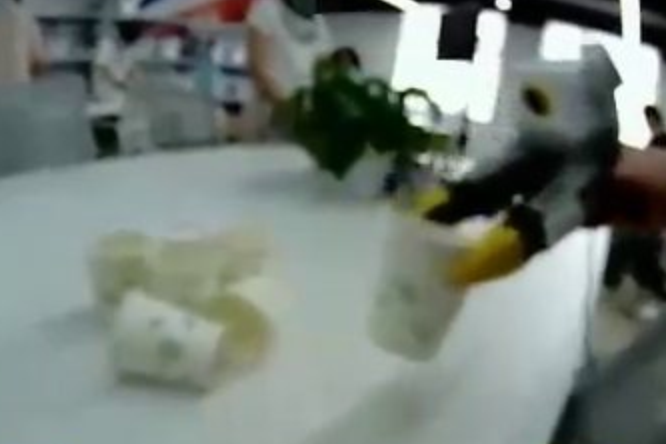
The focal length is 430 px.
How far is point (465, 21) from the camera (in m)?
1.83
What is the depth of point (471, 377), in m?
0.40
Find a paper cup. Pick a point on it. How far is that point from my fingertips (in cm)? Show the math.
Where the fingertips would meet: at (275, 443), depth ≈ 12.4 cm
Paper cup: at (165, 343), depth ≈ 32.0 cm
Forward = object depth − fingertip depth = 32.0 − 12.4 = 19.6 cm
Right of the fingertips ≈ -9.0 cm
Down from the fingertips ≈ -0.1 cm
Distance = √(forward² + right² + down²) = √(19.6² + (-9.0)² + (-0.1)²) = 21.6 cm
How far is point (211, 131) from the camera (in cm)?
276.7
